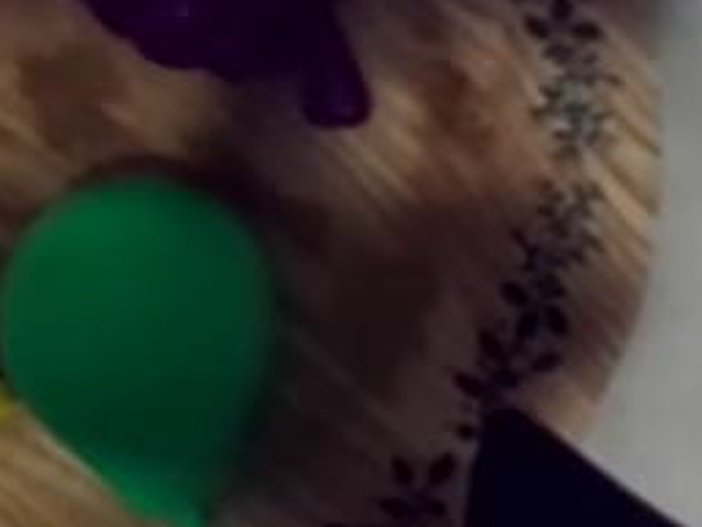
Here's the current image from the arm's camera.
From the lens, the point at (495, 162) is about 25.0cm away.
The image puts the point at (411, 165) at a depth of 25.6cm.
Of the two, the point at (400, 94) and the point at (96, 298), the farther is the point at (400, 94).
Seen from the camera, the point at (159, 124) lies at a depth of 26.3cm.
